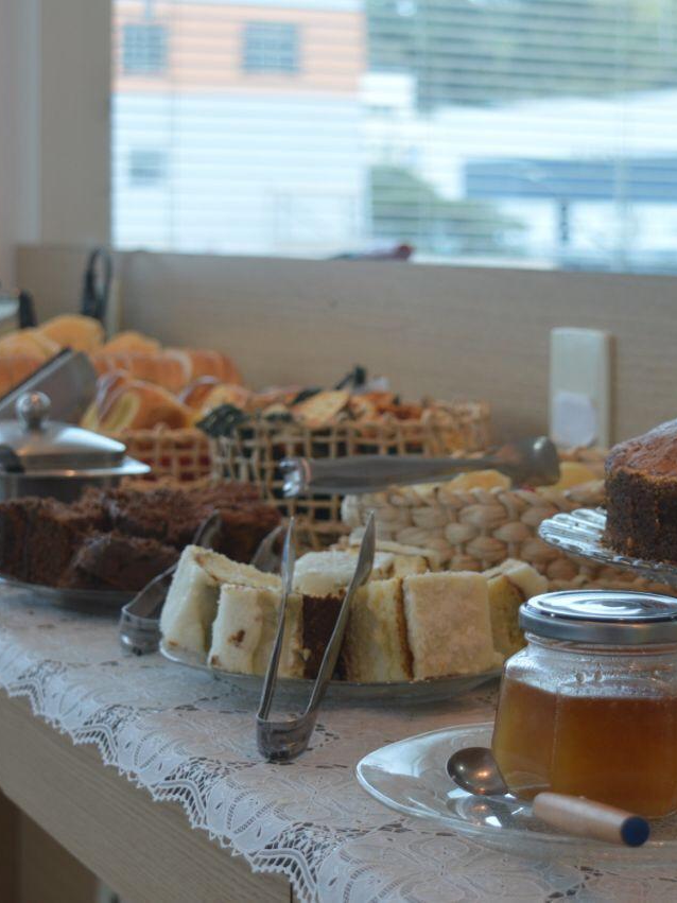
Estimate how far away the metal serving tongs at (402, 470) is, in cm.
109.7
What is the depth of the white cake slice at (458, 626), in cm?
82.1
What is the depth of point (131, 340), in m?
1.97
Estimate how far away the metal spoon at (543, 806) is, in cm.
54.2
